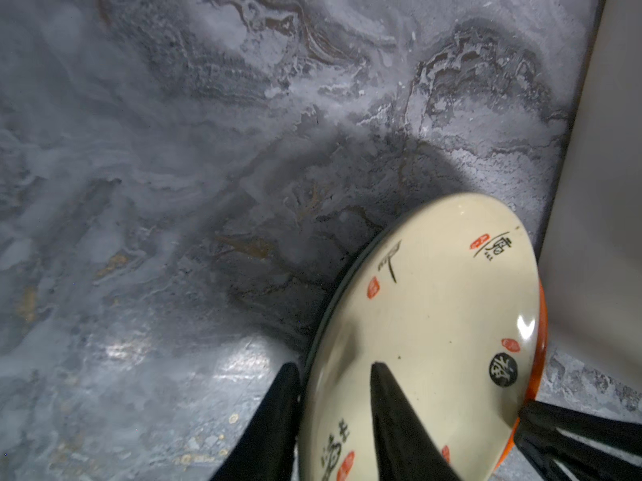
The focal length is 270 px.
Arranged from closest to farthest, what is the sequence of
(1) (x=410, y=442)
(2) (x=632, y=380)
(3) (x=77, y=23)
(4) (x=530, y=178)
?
(1) (x=410, y=442), (3) (x=77, y=23), (2) (x=632, y=380), (4) (x=530, y=178)

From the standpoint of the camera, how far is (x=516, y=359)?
0.16m

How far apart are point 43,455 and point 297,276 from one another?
0.11 meters

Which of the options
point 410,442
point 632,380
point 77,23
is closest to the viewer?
point 410,442

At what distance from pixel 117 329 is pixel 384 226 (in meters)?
0.13

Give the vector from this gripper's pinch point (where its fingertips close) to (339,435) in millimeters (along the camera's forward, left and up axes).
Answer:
(6, -2, -21)

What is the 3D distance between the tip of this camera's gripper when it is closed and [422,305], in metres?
0.05

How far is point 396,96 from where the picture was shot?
139 mm

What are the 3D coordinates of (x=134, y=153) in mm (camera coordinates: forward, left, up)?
(107, 71, 32)

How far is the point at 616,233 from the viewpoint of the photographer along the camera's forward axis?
14.0cm

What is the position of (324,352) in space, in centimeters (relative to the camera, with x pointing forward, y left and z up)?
(8.5, -0.1, -3.2)

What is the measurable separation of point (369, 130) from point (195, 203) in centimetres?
8.9

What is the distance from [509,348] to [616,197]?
10.2 centimetres

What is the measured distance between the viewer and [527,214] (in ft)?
0.60

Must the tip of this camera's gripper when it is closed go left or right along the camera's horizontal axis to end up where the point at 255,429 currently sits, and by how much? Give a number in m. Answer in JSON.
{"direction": "left", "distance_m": 0.021}

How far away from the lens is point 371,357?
0.360ft

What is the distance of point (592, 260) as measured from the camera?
0.15 meters

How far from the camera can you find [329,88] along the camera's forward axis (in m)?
0.13

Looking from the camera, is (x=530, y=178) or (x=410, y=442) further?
(x=530, y=178)

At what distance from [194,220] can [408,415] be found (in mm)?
102

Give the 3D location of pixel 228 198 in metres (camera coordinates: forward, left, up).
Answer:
(0.120, 0.040, 0.018)

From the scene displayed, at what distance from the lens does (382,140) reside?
0.14 meters

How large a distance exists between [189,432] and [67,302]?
0.07m

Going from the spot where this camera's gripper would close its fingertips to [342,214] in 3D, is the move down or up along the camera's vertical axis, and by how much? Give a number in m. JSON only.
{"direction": "up", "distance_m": 0.059}

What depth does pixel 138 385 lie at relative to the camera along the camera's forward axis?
11.8cm

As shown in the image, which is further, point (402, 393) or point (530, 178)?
point (530, 178)

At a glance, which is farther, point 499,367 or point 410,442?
point 499,367
